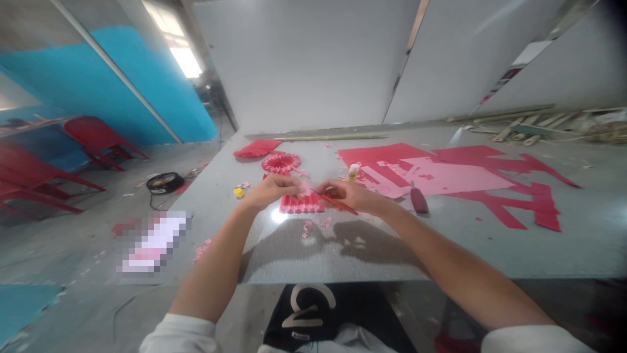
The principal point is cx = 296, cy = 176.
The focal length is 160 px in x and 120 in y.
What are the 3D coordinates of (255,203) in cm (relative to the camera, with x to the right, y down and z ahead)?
(-7.1, 6.3, 27.2)

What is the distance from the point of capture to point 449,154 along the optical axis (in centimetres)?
59.3

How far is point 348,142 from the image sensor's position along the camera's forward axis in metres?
0.738

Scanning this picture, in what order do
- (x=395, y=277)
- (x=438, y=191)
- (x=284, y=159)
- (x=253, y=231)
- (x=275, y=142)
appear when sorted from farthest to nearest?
(x=275, y=142), (x=284, y=159), (x=438, y=191), (x=253, y=231), (x=395, y=277)

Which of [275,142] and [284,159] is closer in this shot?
[284,159]

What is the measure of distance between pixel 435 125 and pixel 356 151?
0.570 metres

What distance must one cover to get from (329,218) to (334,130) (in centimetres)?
70.7

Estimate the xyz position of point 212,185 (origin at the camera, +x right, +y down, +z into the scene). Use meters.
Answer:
(-0.296, 0.041, 0.550)

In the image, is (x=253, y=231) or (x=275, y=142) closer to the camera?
(x=253, y=231)

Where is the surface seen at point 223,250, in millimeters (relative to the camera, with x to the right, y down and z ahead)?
(-119, 160, 256)

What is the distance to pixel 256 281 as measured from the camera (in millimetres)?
284

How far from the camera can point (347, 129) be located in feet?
2.904

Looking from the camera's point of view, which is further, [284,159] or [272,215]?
[284,159]

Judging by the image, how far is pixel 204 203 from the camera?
1.557 feet

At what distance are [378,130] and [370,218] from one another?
700mm

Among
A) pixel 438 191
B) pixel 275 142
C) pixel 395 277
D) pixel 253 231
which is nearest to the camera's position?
pixel 395 277

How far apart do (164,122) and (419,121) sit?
3729 mm

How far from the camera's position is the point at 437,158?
0.576 meters

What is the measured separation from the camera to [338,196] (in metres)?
0.326

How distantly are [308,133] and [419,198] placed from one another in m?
0.670

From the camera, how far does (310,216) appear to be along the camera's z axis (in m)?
0.390

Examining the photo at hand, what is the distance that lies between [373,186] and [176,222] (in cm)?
54.7

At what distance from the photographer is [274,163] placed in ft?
1.997
